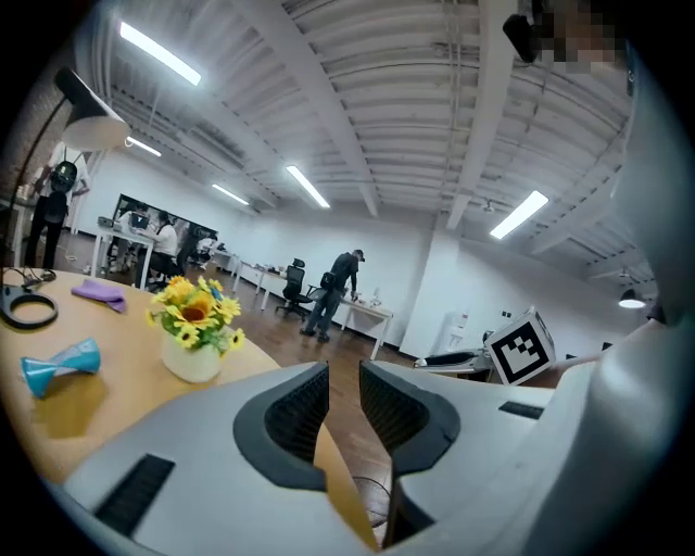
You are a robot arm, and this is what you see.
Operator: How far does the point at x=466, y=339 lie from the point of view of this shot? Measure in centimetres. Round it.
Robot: 265 centimetres
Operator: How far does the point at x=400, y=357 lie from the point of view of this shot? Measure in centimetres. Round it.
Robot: 276 centimetres
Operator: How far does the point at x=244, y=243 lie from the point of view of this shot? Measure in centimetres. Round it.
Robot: 531 centimetres
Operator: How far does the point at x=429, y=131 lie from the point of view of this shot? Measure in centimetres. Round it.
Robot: 145 centimetres
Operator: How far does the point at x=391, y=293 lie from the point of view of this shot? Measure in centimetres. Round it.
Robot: 331 centimetres
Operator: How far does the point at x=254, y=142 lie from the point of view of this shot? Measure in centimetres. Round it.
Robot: 219 centimetres
